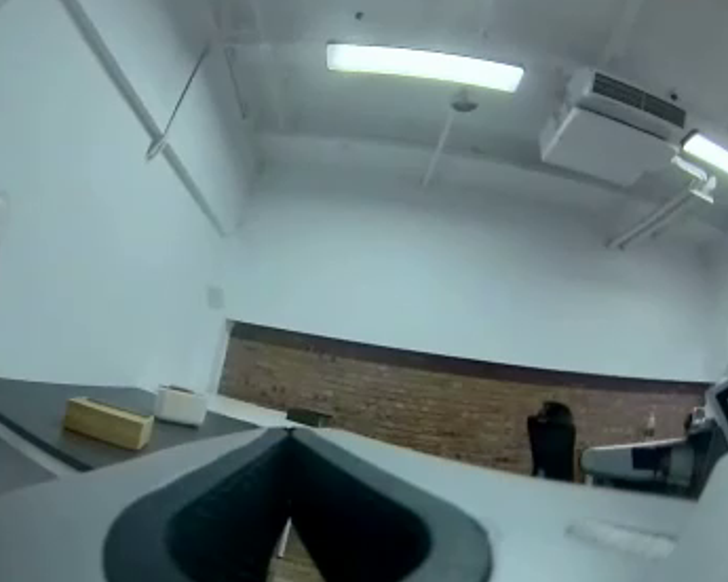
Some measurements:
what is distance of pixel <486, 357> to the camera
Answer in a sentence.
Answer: It's about 2.5 m away.
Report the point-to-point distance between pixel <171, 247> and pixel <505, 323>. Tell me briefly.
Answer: 2.5 m or so.
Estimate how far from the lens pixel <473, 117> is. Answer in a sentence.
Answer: It's 2.3 m away.
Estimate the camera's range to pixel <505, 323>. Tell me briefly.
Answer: Around 2.5 m.
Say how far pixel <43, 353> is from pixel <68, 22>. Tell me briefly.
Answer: roughly 1.3 m
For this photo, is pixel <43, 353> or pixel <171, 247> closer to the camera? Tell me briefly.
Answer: Looks like pixel <43, 353>.
